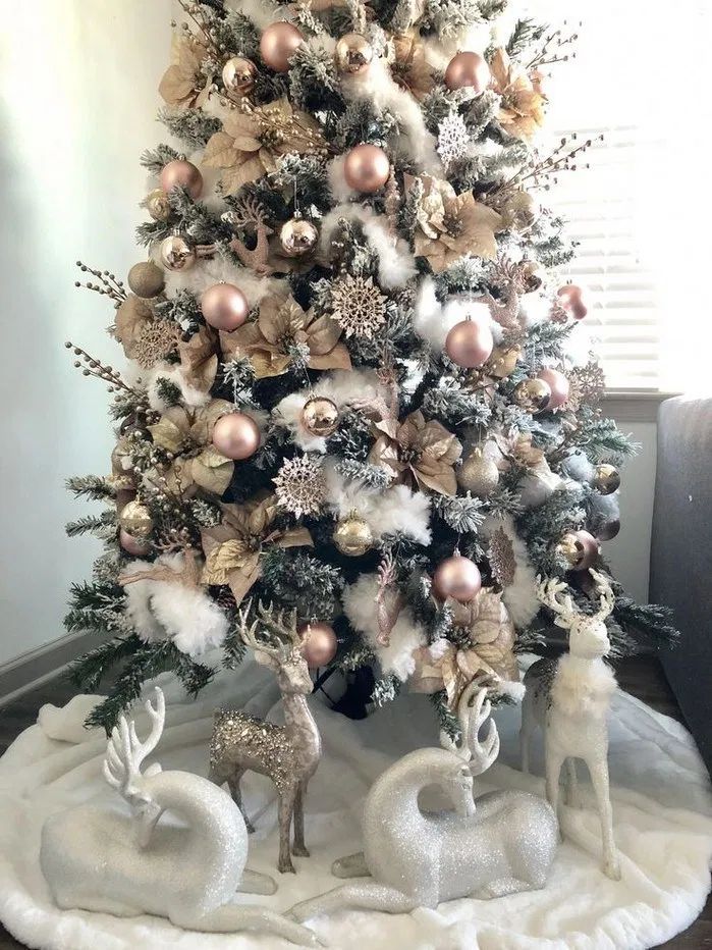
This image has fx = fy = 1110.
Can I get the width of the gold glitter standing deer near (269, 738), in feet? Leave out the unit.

0.5

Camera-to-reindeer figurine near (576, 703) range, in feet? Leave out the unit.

5.8

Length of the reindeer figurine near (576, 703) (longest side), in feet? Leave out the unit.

1.6

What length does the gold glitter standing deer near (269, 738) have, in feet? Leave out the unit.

1.4

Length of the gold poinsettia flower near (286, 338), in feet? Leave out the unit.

0.7

